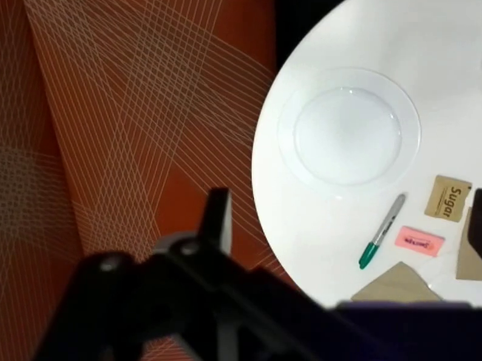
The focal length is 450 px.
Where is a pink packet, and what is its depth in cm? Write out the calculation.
Position in the image: (420, 241)
Opposite edges: (397, 234), (440, 247)
Apparent size = √((440 − 397)² + (247 − 234)²) = 45 px
Real size ≈ 6.3 cm
Depth = focal length × real size / apparent size = 450 × 6.3 / 45 = 63.0 cm
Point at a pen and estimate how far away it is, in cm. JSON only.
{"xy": [383, 229], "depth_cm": 64.3}
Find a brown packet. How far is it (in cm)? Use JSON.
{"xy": [447, 198], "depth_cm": 60.8}
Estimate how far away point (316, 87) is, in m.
0.569
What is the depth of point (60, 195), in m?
0.997
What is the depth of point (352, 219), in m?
0.646
